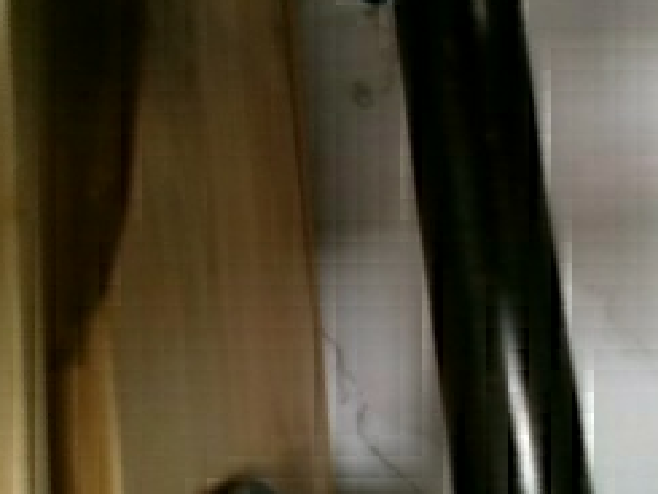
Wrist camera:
Check whether the distance from the camera to the point at <22, 132> is below 9.1 in.
1. No
2. Yes

2.

For this photo, is the point at <369, 138> or the point at <65, 226> closer to the camera?
1. the point at <65, 226>
2. the point at <369, 138>

1.

How far is the point at <302, 41> from me, looking through this camera?
1. 15 in
2. 25 in
3. 9 in

3.

How much distance separates the camera from the point at <12, 89>, in inches?

4 in

Please report the distance between the lens and the point at <640, 81>.
1. 8 in
2. 6 in

1.

camera to the point at <57, 406> distance pls
1. 2 in
2. 4 in
3. 7 in
4. 13 in

2.

How far apart, point to point, are the point at <65, 226> and the point at <302, 41>?
1. 3 in
2. 5 in

2.

